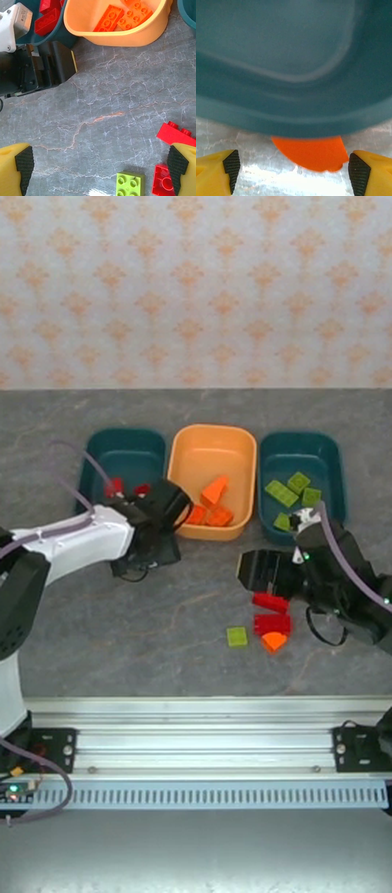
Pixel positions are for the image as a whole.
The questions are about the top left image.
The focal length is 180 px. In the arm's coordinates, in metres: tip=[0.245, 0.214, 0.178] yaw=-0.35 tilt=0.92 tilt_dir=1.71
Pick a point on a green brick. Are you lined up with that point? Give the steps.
Green brick: pixel (130, 184)
Where the gripper would land if it went straight down: (168, 147)
Error right in the picture ≈ -0.045 m
Error up in the picture ≈ -0.043 m
Picture right, in the arm's axes = (cos(yaw), sin(yaw)) = (cos(-0.35), sin(-0.35)) = (0.939, -0.343)
Picture up, in the arm's axes = (-sin(yaw), cos(yaw)) = (0.343, 0.939)
Move = error right * picture right + error up * picture up = -0.045 * (0.939, -0.343) + (-0.043) * (0.343, 0.939) = (-0.057, -0.025) m
New position = tip + move = (0.245, 0.214) + (-0.057, -0.025) = (0.188, 0.189) m
Distance to move = sqrt((-0.057)^2 + (-0.025)^2) = 0.062 m
Lined up (within 0.02 m)? 0.062 >= 0.02, so no
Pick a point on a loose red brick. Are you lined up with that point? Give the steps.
Loose red brick: pixel (187, 136)
Where the gripper would land if it went straight down: (168, 147)
Error right in the picture ≈ 0.028 m
Error up in the picture ≈ 0.011 m
Picture right, in the arm's axes = (cos(yaw), sin(yaw)) = (cos(-0.35), sin(-0.35)) = (0.939, -0.343)
Picture up, in the arm's axes = (-sin(yaw), cos(yaw)) = (0.343, 0.939)
Move = error right * picture right + error up * picture up = 0.028 * (0.939, -0.343) + 0.011 * (0.343, 0.939) = (0.030, 0.001) m
New position = tip + move = (0.245, 0.214) + (0.030, 0.001) = (0.275, 0.215) m
Distance to move = sqrt(0.030^2 + 0.001^2) = 0.030 m
Lined up (within 0.02 m)? 0.030 >= 0.02, so no
